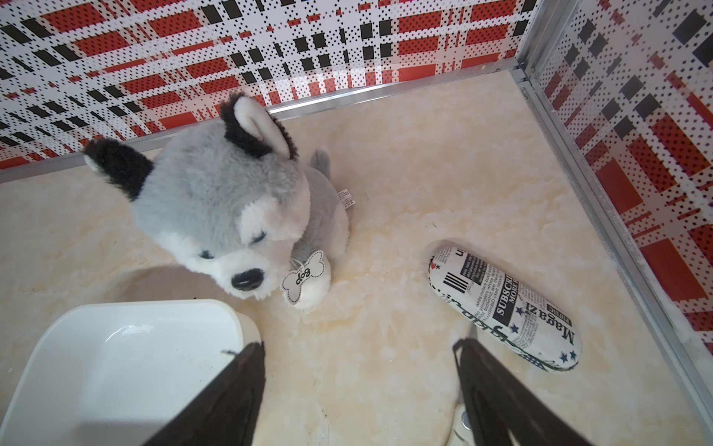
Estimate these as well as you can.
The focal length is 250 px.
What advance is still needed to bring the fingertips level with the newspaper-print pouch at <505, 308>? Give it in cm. Depth-wise, along the approach, the newspaper-print pouch at <505, 308> lies in front of the fingers by 13.1 centimeters.
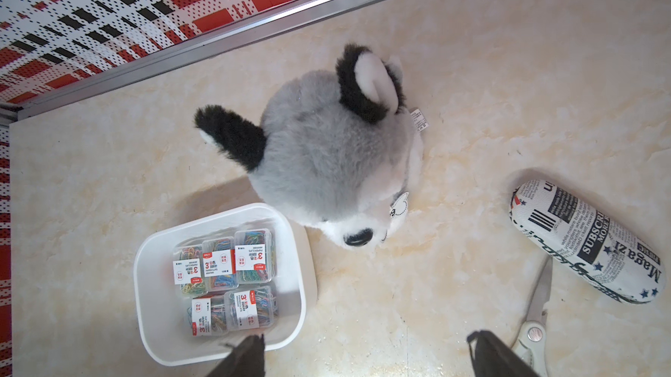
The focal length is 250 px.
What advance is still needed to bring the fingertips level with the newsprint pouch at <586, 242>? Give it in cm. Depth-wise, along the approach, the newsprint pouch at <586, 242> lies in front of the fingers by 16.2 centimeters.
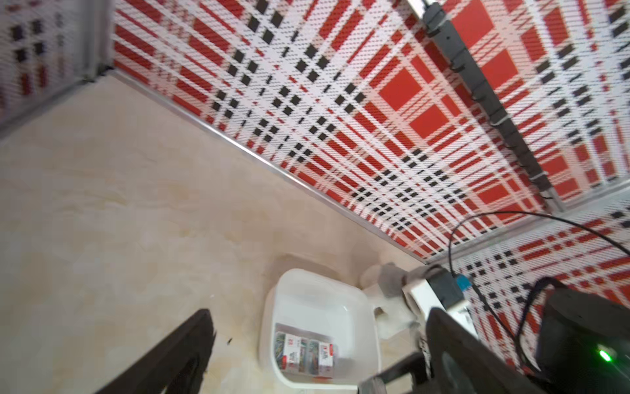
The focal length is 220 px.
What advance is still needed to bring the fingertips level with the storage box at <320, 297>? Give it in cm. Depth-wise, along the approach, the storage box at <320, 297> lies in front of the fingers by 27.1 centimeters.
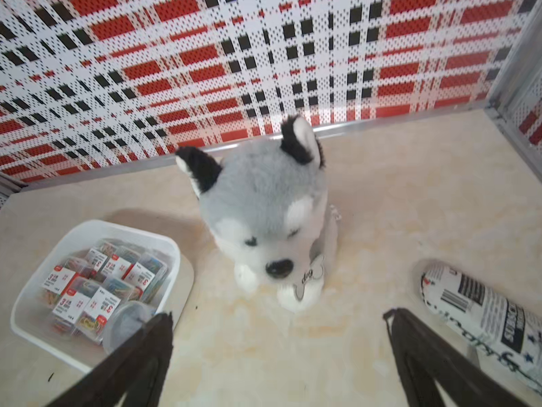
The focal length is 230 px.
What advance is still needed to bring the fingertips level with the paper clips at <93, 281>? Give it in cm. Depth-wise, along the approach, the paper clips at <93, 281> lies in front of the fingers by 20.4 centimeters.
